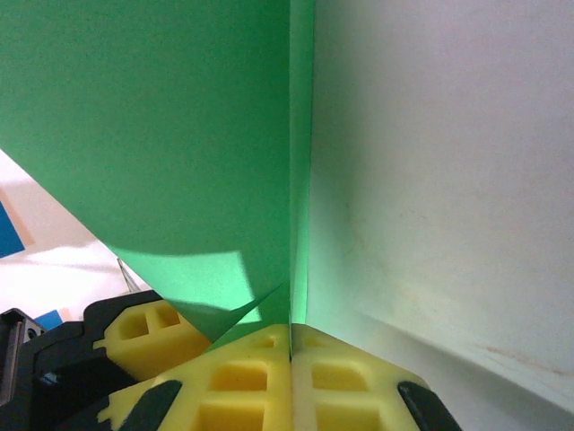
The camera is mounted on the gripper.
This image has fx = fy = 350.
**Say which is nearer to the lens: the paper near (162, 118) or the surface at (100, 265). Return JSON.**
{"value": "paper near (162, 118)"}

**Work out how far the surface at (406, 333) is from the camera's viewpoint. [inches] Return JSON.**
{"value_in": 3.6}

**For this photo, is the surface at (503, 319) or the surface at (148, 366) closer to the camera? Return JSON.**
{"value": "surface at (503, 319)"}

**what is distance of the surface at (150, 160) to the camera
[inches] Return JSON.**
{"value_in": 3.5}

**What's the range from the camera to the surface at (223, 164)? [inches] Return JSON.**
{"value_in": 3.5}

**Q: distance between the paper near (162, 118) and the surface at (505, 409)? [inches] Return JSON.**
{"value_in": 4.0}

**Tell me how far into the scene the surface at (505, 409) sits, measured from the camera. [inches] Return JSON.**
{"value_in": 3.0}

